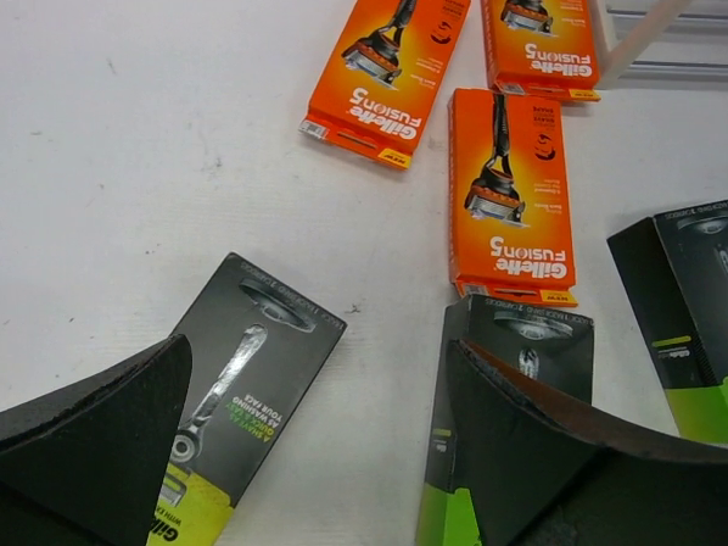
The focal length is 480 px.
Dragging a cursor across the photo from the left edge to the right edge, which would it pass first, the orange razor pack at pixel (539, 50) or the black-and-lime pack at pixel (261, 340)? The black-and-lime pack
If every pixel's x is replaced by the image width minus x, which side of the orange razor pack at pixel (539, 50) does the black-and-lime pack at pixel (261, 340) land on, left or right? Right
